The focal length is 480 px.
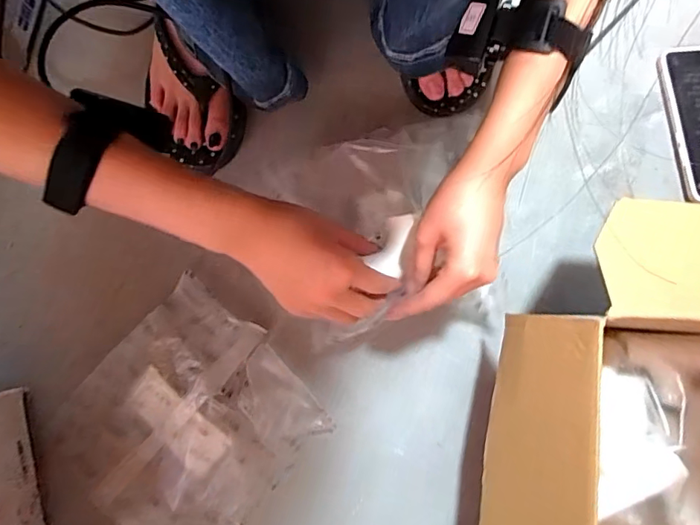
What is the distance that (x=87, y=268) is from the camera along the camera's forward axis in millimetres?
488

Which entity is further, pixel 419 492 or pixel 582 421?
pixel 419 492

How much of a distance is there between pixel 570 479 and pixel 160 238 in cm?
41.1

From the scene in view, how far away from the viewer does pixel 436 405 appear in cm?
46.2

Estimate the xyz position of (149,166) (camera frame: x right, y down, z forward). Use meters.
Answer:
(-0.133, -0.065, 0.317)

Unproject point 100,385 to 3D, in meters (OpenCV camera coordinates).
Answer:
(-0.227, 0.110, 0.453)

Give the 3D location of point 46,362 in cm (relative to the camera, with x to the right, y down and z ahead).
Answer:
(-28.8, 9.2, 47.1)

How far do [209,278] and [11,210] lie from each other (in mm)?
220

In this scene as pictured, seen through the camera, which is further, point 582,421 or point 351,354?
point 351,354

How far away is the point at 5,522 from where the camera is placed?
39.7 cm

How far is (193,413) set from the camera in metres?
0.434

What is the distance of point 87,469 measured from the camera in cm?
44.6

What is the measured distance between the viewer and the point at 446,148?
1.436 feet

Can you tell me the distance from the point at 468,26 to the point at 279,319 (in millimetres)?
306

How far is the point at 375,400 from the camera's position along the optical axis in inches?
18.26

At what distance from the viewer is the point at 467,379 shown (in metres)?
0.462

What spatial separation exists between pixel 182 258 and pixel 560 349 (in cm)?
36.2

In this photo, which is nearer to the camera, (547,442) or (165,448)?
(547,442)

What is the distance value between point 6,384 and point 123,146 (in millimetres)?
295

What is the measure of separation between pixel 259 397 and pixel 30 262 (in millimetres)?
271

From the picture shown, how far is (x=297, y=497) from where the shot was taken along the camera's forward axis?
0.454m
